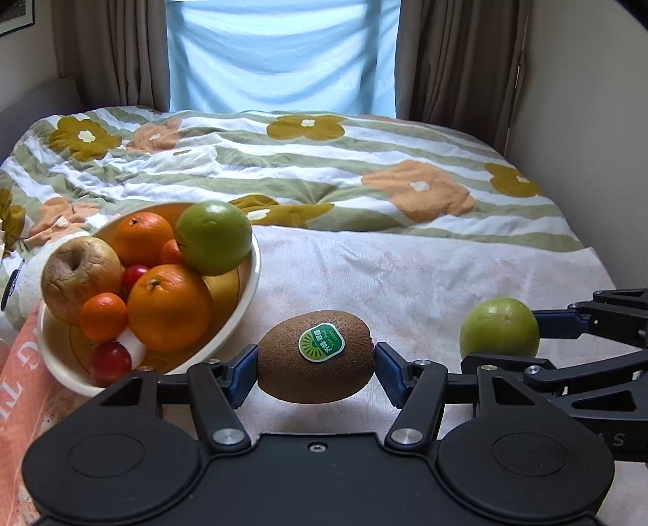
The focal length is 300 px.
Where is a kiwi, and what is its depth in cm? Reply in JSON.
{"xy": [316, 356], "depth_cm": 13.4}
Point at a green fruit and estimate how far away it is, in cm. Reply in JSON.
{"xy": [215, 236], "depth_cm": 18.6}
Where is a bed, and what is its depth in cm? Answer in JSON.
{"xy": [405, 283], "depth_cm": 24.3}
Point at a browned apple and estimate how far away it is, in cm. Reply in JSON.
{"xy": [79, 279], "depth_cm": 16.2}
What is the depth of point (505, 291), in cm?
24.2
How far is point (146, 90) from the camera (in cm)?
108.5
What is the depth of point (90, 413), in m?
0.06
